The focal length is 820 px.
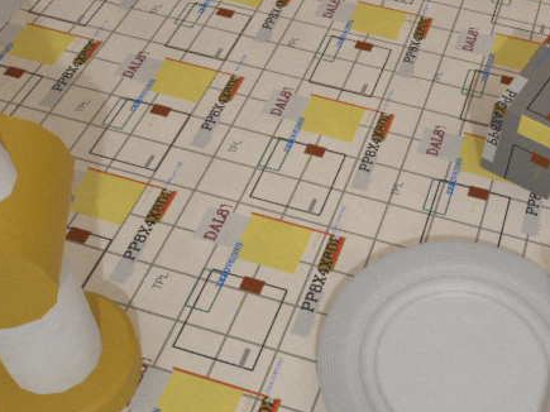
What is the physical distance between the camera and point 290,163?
76.6 centimetres

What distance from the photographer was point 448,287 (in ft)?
2.19

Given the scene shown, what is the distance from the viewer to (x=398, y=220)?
2.362 ft

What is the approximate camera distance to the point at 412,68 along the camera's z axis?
841mm

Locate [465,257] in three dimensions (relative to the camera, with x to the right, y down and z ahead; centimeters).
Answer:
(16.0, 4.3, 67.6)

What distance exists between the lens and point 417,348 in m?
0.64

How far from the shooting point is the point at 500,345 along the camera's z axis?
0.63m

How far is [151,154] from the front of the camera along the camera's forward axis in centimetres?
77.9

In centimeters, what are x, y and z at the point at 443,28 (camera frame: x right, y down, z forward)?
(18.3, -19.5, 87.9)

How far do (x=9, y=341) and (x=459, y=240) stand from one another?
0.36m

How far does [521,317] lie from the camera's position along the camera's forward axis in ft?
2.12

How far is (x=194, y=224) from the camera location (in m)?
0.73

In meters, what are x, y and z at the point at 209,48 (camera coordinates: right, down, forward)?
(-0.068, -0.165, 0.868)
